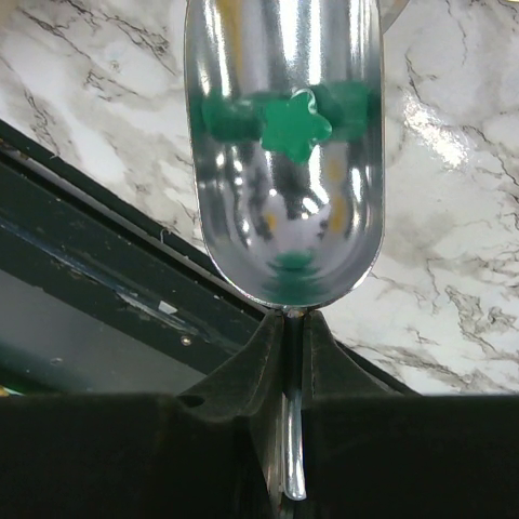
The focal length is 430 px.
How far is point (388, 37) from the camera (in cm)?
19.6
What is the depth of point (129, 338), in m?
0.423
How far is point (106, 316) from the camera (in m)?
0.398
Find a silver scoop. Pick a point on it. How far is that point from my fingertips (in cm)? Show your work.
Where the fingertips would meet: at (296, 318), depth ≈ 14.9 cm
Silver scoop: at (293, 226), depth ≈ 12.5 cm
Forward = object depth − fingertip depth = 12.5 − 14.9 = -2.4 cm
Right of the fingertips ≈ 0.0 cm
Down from the fingertips ≈ -3.0 cm
Distance = √(forward² + right² + down²) = √((-2.4)² + 0.0² + (-3.0)²) = 3.8 cm
